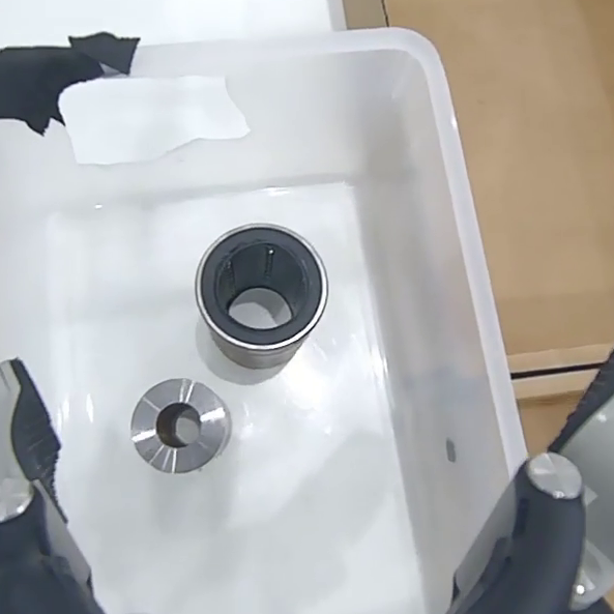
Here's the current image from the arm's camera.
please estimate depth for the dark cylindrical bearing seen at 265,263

0.219 m

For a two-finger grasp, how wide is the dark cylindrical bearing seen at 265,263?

0.051 m

